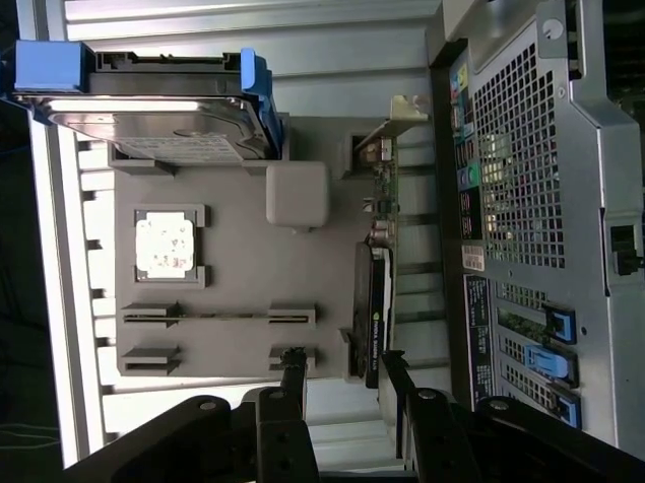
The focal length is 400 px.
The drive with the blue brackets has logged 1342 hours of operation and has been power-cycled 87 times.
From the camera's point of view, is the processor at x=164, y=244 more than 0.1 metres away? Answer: Yes
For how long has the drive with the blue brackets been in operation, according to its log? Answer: 1342 hours
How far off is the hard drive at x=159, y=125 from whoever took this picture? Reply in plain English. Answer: The depth is 0.195 metres.
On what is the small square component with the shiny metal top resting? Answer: On the grey tray
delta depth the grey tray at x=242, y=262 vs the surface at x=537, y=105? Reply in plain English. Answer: Looks like 0.122 metres.
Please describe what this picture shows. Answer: A black gripper is positioned over a grey tray holding several computer components, with a metal computer case standing to the right.
